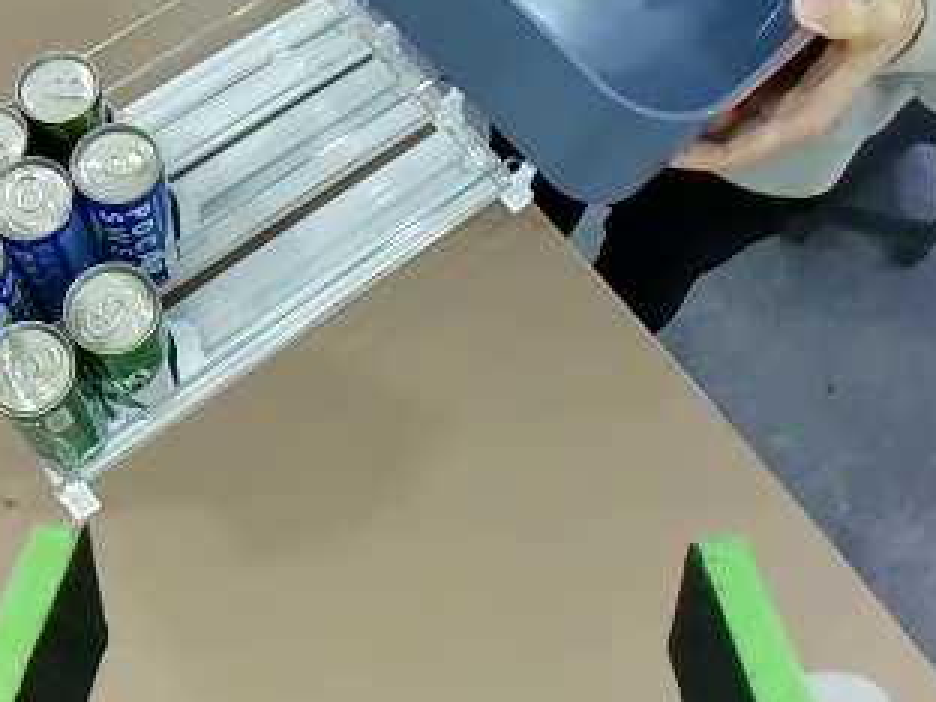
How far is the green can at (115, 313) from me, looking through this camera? approximately 21.9 inches
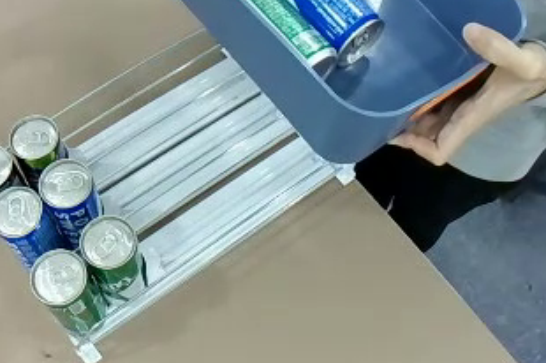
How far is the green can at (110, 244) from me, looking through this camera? approximately 21.9 inches
